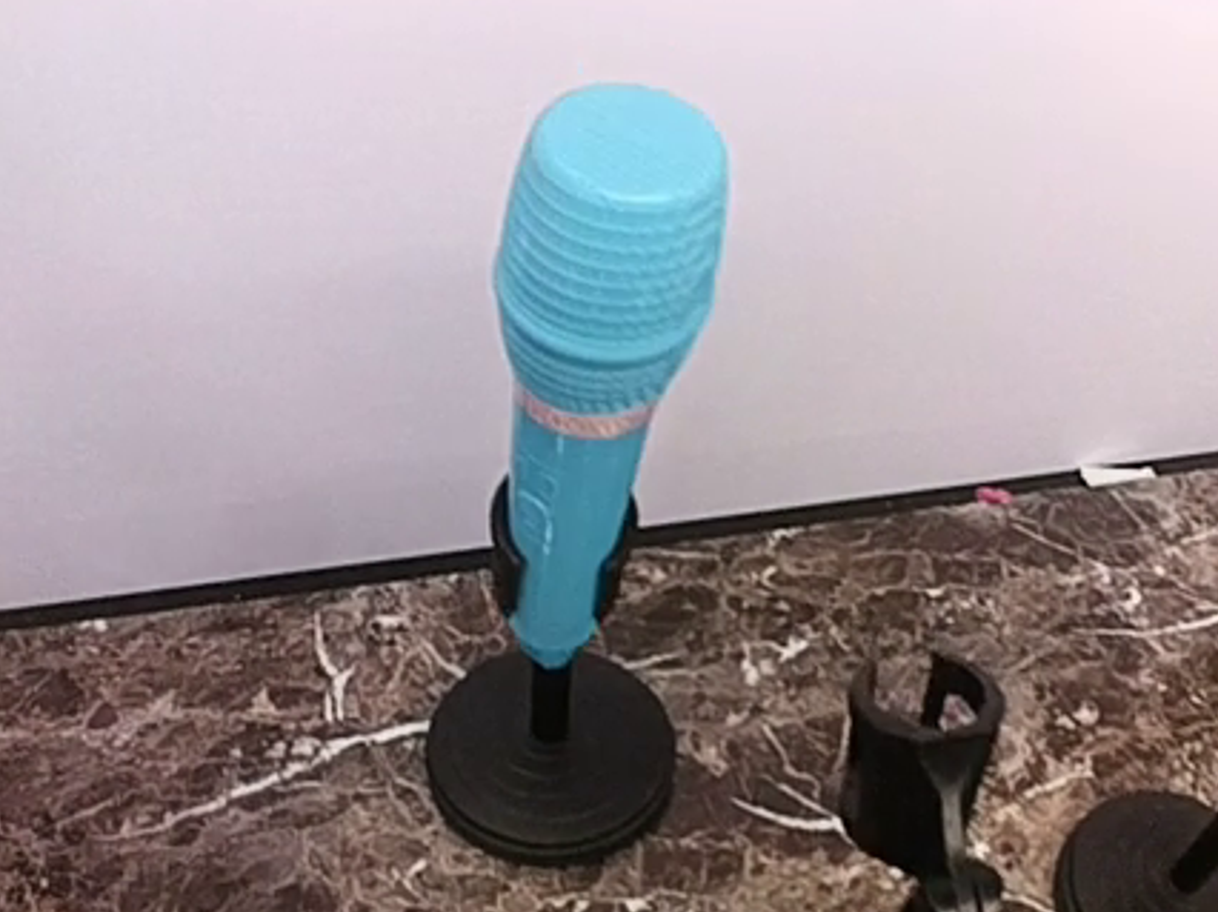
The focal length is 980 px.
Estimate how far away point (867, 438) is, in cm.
59.3
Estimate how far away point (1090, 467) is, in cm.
68.2
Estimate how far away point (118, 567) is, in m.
0.47
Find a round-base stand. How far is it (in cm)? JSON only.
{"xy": [536, 801], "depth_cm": 39.0}
